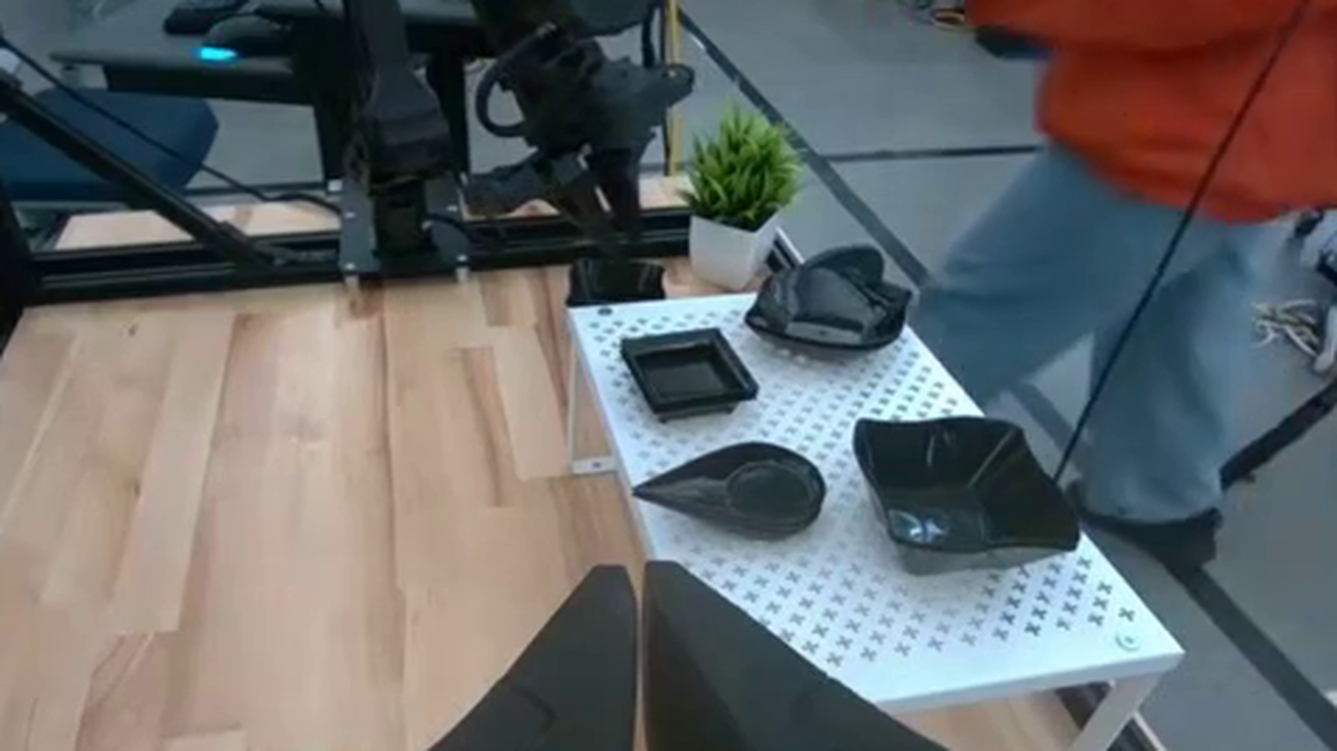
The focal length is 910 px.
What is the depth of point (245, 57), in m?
1.173
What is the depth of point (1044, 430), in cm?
211.1
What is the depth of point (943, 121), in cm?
346.4
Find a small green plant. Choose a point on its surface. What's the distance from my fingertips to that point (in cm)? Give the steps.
Where the fingertips would meet: pixel (642, 599), depth ≈ 10.9 cm
Small green plant: pixel (744, 161), depth ≈ 81.1 cm
Ahead = object depth - fingertip depth = 81.1 - 10.9 = 70.2 cm
Right of the fingertips ≈ 16.0 cm
Down from the fingertips ≈ -27.3 cm
Straight-line distance = sqrt(ahead^2 + right^2 + down^2) = sqrt(70.2^2 + 16.0^2 + (-27.3)^2) = 77.0 cm
